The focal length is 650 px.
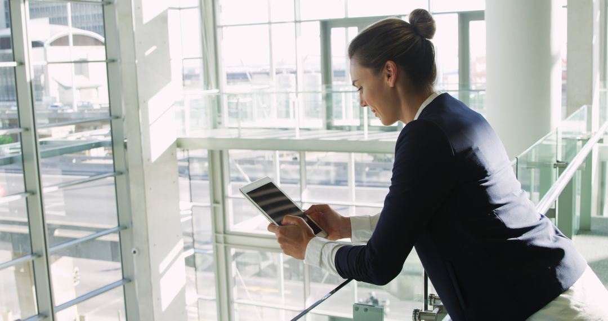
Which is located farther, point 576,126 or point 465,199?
point 576,126

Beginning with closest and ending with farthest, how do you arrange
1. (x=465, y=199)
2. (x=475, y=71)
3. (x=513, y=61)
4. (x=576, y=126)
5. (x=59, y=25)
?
(x=465, y=199)
(x=576, y=126)
(x=513, y=61)
(x=59, y=25)
(x=475, y=71)

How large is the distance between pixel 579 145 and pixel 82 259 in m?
9.77

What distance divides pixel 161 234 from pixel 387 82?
11945mm

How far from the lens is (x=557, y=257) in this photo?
1648mm

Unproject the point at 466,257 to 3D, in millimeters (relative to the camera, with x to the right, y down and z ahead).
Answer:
(392, 233, 1564)

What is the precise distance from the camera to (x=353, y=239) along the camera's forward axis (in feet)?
7.14

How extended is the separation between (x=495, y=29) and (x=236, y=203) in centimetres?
1072

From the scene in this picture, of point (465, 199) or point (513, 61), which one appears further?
point (513, 61)

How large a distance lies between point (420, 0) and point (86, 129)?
7752mm

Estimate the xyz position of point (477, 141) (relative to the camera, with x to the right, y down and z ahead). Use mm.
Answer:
(425, -48, 1594)

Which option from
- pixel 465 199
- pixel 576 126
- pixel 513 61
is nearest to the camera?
pixel 465 199

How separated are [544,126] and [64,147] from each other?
8298 mm

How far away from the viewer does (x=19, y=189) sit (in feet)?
35.1

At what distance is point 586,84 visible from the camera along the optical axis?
12.9 metres

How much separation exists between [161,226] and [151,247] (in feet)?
1.59

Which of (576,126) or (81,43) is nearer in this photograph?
(576,126)

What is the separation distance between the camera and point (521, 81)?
23.0 feet

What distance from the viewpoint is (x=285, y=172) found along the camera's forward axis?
52.7 ft

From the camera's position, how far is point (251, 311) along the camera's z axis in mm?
16547

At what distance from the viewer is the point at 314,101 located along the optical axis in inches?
551

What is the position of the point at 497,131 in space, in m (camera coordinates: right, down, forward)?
(2.16, -0.32, 7.22)

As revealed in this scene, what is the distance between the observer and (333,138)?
13.4m
